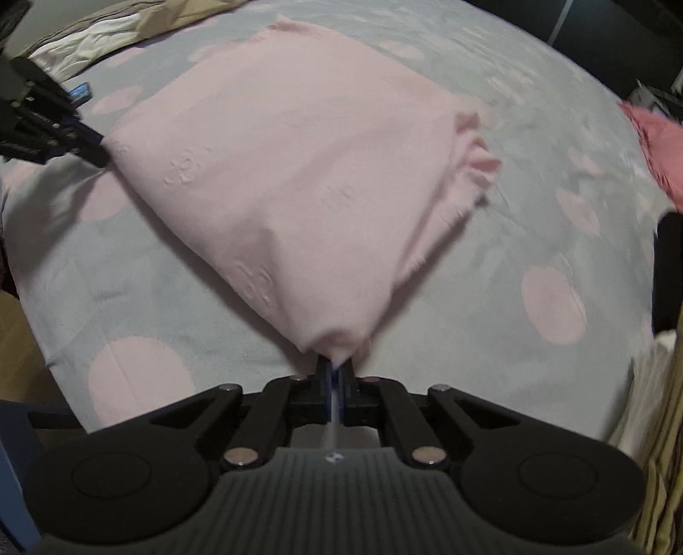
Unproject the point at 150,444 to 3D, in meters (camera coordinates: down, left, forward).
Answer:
(0.033, 0.039, 0.054)

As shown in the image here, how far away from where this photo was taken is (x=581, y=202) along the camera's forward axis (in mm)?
283

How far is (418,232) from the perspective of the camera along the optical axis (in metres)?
0.152

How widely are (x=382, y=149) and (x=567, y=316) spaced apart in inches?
7.55

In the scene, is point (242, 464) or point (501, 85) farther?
point (501, 85)

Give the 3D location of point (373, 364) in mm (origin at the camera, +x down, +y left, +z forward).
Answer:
(43, -21, 175)

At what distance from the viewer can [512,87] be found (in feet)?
1.339

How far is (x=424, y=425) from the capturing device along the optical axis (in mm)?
69

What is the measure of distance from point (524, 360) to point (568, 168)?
297 mm

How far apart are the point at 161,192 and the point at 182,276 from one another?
5.5 cm

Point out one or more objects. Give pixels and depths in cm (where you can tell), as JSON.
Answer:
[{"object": "pink garment", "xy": [298, 170], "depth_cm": 15.5}, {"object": "pink pillow", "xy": [658, 144]}, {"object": "beige garment", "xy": [127, 21]}]

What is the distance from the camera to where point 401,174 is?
0.161 metres

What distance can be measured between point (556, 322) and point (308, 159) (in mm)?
210

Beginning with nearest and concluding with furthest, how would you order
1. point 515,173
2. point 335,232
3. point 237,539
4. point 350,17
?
point 237,539, point 335,232, point 515,173, point 350,17

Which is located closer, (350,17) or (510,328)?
(510,328)

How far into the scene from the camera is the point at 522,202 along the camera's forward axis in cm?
25.8

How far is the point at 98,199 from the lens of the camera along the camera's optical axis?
205mm

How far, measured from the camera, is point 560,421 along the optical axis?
0.561ft
